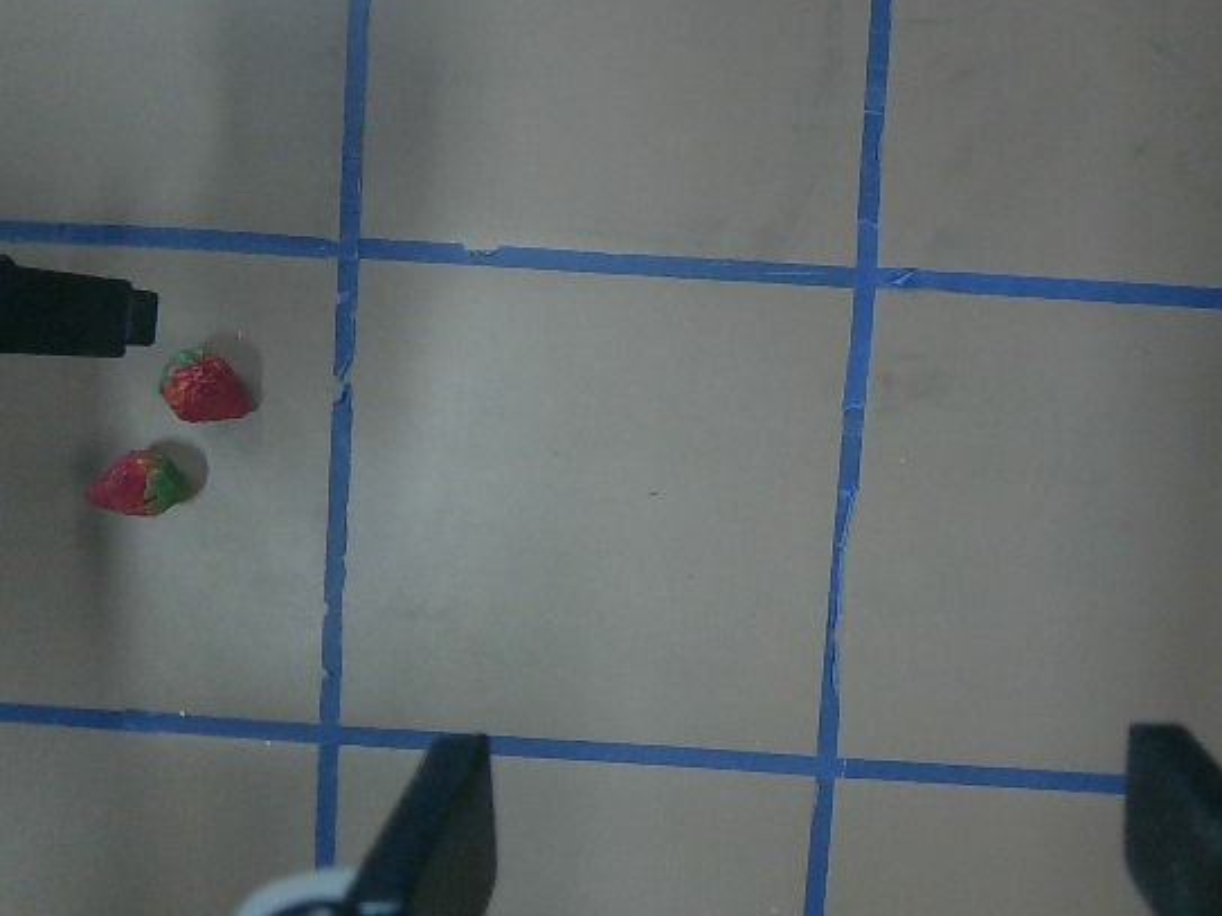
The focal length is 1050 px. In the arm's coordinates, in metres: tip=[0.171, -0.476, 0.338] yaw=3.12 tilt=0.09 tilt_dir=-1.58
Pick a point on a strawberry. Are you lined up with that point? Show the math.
Strawberry: at (203, 388)
Going straight down, the gripper lands at: (759, 494)
Error right in the image ≈ -0.250 m
Error up in the image ≈ 0.058 m
Image right, in the arm's axes = (cos(yaw), sin(yaw)) = (cos(3.12), sin(3.12)) = (-1.000, 0.022)
Image up, in the arm's axes = (-sin(yaw), cos(yaw)) = (-0.022, -1.000)
Move = error right × image right + error up × image up = -0.250 × (-1.000, 0.022) + 0.058 × (-0.022, -1.000) = (0.249, -0.064) m
Target = tip + move = (0.171, -0.476) + (0.249, -0.064) = (0.420, -0.540) m
Length of the move = √(0.249² + (-0.064)²) = 0.257 m
Lined up (within 0.02 m)? 0.257 ≥ 0.02, so no
